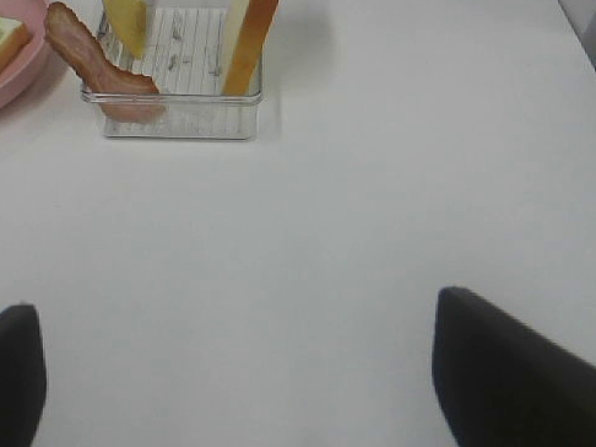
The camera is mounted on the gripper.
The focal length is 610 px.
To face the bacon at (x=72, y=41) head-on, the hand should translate 10 centimetres left and 1 centimetre up.
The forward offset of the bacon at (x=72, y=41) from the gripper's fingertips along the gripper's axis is 34 centimetres.
